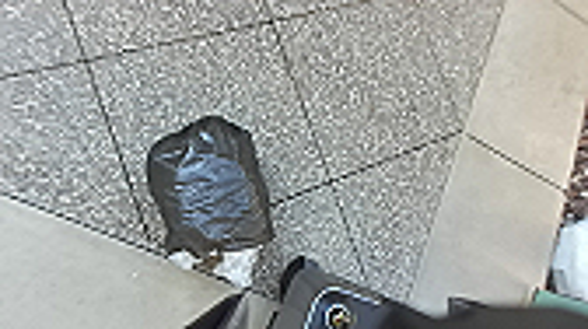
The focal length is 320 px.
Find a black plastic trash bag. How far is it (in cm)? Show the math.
Position in the image: (211, 187)
Endpoints: (189, 125), (226, 249)
Size in pixels = sqrt((226 - 189)**2 + (249 - 125)**2) = 129 px
Real size ~ 29.4 cm
Distance = focal length * real size / size in pixels = 320 * 29.4 / 129 = 72.9 cm
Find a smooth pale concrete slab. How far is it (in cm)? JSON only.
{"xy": [78, 264], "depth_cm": 82.1}
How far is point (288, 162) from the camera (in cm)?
99.7
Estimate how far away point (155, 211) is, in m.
0.886
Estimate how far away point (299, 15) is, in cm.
108.3
